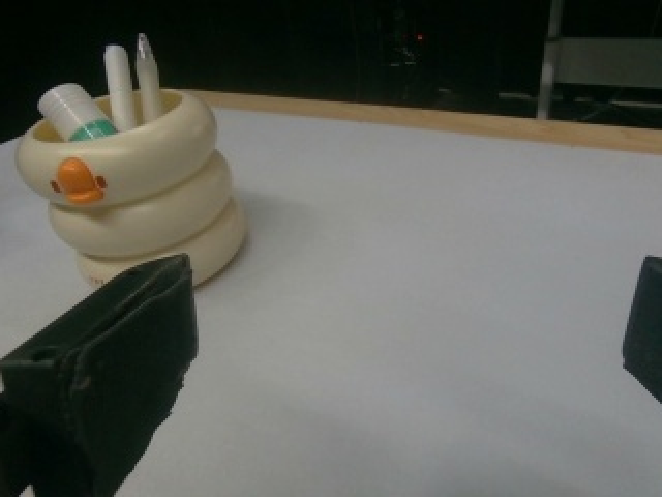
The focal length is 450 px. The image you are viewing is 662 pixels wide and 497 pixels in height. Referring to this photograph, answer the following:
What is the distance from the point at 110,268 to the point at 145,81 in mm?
111

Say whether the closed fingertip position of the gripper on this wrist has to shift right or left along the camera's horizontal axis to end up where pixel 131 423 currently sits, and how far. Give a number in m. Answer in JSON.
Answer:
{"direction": "left", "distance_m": 0.046}

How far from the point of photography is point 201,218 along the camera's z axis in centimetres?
25.5

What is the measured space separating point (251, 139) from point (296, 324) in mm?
269

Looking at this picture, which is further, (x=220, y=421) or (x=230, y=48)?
(x=230, y=48)

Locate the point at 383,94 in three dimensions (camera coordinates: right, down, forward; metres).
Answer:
(0.209, -0.607, 1.757)

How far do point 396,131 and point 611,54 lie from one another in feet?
4.526

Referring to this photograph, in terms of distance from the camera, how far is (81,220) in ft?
0.772

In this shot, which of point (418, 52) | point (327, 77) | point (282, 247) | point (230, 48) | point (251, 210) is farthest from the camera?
point (418, 52)

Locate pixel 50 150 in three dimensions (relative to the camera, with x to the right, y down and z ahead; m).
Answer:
(-0.132, -0.047, 0.221)

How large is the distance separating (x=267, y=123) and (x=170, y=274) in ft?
1.426

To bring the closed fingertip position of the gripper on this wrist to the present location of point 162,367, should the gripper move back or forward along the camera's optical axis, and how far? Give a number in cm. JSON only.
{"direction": "back", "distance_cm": 3.7}

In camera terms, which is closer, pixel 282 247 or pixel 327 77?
pixel 282 247

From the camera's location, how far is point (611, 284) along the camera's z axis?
0.225 m

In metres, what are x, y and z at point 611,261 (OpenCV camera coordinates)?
(0.156, 0.007, 0.239)

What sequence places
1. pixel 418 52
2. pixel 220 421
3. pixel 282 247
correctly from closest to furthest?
pixel 220 421 → pixel 282 247 → pixel 418 52

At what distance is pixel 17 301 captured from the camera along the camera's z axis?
0.296 metres

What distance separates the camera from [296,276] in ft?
0.894

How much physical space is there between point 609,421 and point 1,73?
0.861 metres

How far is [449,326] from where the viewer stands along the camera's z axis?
0.221 m

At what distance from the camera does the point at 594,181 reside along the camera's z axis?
30.6 cm

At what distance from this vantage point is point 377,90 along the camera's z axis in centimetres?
171.5

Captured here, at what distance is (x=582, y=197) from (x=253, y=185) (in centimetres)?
24.8

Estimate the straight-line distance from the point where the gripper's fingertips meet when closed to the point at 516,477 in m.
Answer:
0.104

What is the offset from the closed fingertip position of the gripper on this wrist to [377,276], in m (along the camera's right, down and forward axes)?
(0.010, 0.010, 0.149)

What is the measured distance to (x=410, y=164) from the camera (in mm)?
364

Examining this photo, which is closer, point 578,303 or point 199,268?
point 578,303
